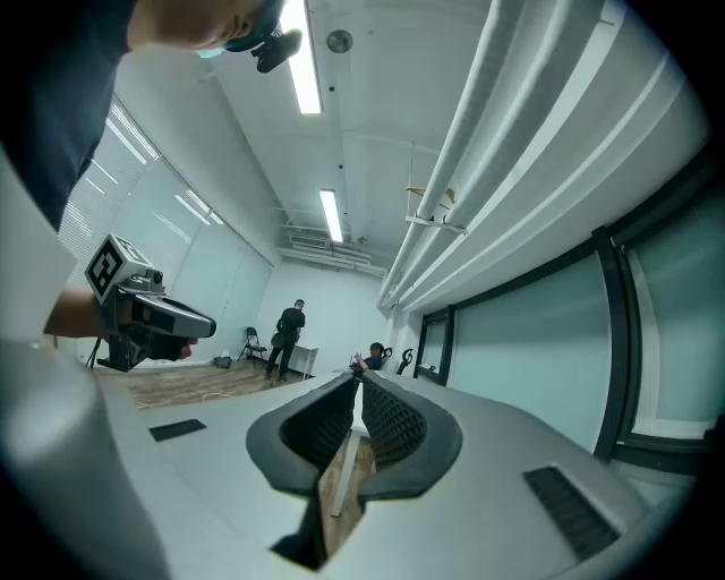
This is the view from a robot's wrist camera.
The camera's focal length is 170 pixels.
Guess how far point x=398, y=250 is from the lens. (in cm) Roughly is fine. Digits only.
389
Okay, point x=452, y=222 versus point x=315, y=175: which one's closer to the camera?
point x=452, y=222
Say which is nearer to the lens: point x=397, y=331 or point x=429, y=358.
point x=429, y=358
